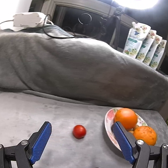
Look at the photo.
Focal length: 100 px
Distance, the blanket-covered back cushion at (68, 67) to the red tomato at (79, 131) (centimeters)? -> Roughly 17 centimeters.
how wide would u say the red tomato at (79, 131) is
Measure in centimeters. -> Roughly 3 centimeters.
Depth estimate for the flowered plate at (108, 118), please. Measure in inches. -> Roughly 11 inches.
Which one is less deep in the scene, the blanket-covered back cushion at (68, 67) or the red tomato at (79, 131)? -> The red tomato.
